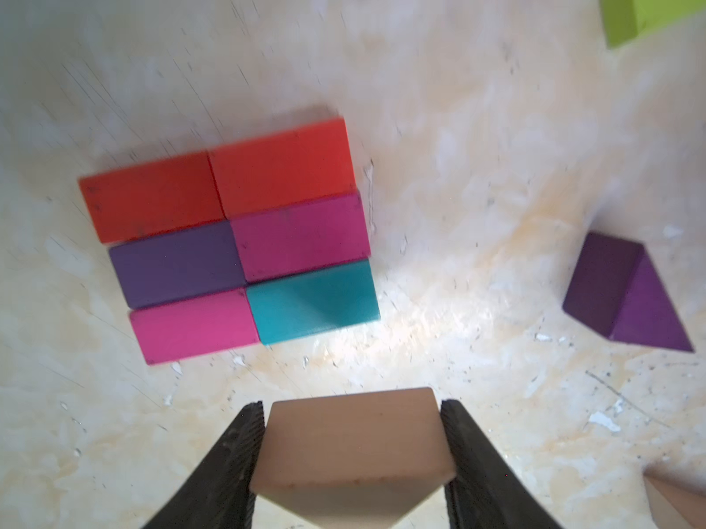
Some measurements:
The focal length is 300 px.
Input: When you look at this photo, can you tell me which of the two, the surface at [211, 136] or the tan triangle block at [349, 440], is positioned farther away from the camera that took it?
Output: the surface at [211, 136]
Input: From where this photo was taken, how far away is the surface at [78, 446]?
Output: about 18.0 cm
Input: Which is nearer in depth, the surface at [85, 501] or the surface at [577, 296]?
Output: the surface at [577, 296]
